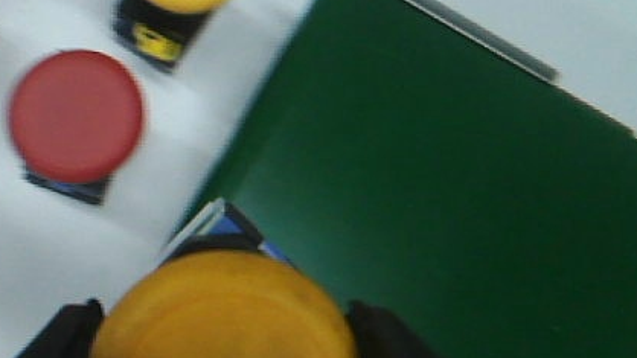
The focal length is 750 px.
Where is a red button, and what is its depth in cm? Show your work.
Position in the image: (76, 104)
Edges: (9, 116), (142, 116)
Apparent span = 142 − 9 = 133 px
Real span ≈ 3.6 cm
Depth = focal length × real span / apparent span = 750 × 3.6 / 133 = 20.3 cm
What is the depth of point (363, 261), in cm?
22.0
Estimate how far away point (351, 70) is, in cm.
22.5
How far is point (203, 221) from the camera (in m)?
0.167
